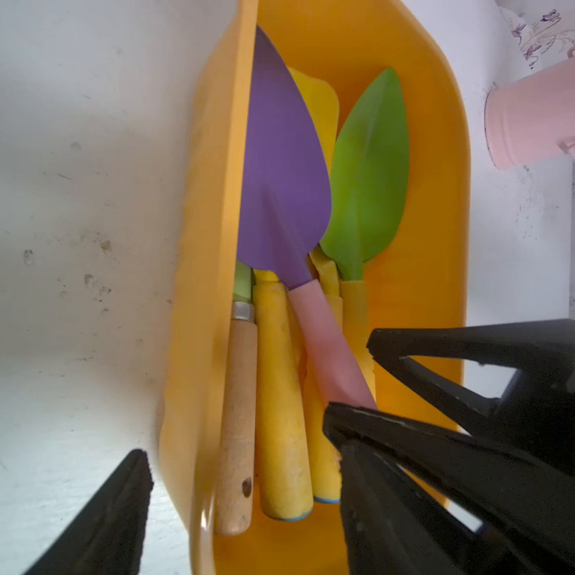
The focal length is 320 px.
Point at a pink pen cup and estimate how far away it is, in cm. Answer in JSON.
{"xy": [572, 109], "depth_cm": 32.0}
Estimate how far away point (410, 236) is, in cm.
20.7
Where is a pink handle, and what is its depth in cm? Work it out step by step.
Pixel: (342, 384)
Edge pixels: (311, 359), (347, 343)
Apparent span = sqrt((347 - 311)^2 + (359 - 343)^2) = 39 px
Real span: about 1.9 cm
Depth = focal length * real span / apparent span = 320 * 1.9 / 39 = 15.6 cm
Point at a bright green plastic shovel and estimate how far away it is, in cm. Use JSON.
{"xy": [371, 146], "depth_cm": 18.9}
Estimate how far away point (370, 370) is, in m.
0.197
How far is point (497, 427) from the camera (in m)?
0.139
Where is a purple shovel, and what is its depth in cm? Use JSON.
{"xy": [284, 216], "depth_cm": 16.1}
